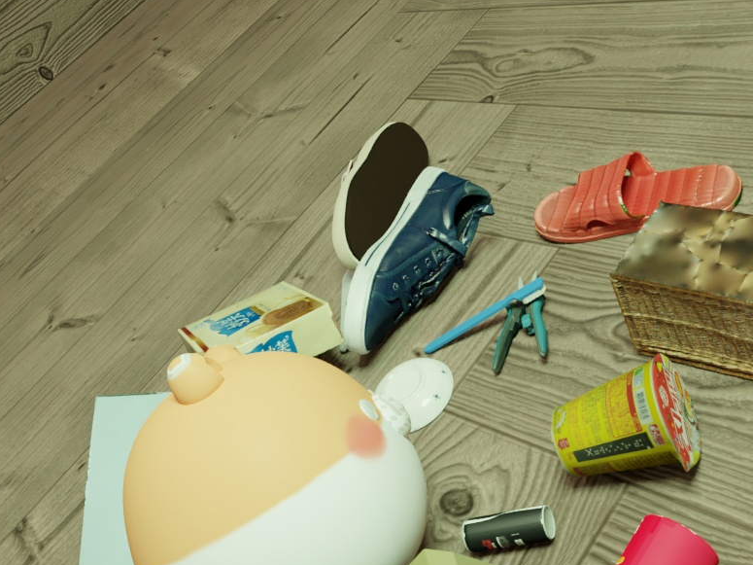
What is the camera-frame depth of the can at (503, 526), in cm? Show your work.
Edges: (463, 538), (555, 521)
Actual size across the line of sight ≈ 8.6 cm
Size in the image = √((555 - 463)² + (538 - 521)²) = 94 px
Focal length ≈ 890 px
Depth = focal length · actual size / size in the image = 890 · 8.6 / 94 = 81.4 cm
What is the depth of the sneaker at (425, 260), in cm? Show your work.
Edges: (467, 181), (345, 350)
Actual size across the line of sight ≈ 25.7 cm
Size in the image = √((467 - 345)² + (350 - 181)²) = 208 px
Depth = focal length · actual size / size in the image = 890 · 25.7 / 208 = 110.0 cm
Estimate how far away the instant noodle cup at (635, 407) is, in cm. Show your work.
Edges: (551, 423), (697, 423)
Actual size across the line of sight ≈ 13.2 cm
Size in the image = 697 - 551 = 146 px
Depth = focal length · actual size / size in the image = 890 · 13.2 / 146 = 80.5 cm
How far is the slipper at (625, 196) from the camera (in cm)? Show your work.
Edges: (534, 224), (739, 177)
Actual size across the line of sight ≈ 24.5 cm
Size in the image = √((739 - 534)² + (224 - 177)²) = 210 px
Depth = focal length · actual size / size in the image = 890 · 24.5 / 210 = 103.8 cm
